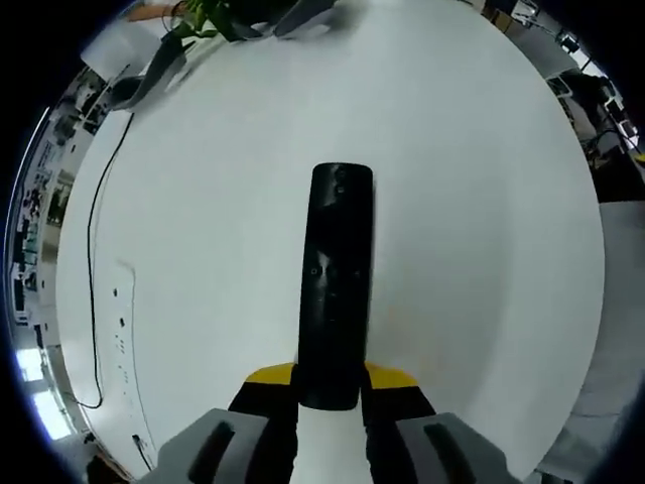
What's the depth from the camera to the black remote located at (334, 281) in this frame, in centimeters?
10.7 centimeters
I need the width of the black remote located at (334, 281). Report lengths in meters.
0.036 meters
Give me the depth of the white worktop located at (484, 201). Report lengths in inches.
5.0 inches
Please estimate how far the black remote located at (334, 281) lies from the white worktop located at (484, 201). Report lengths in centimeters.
13.0 centimeters
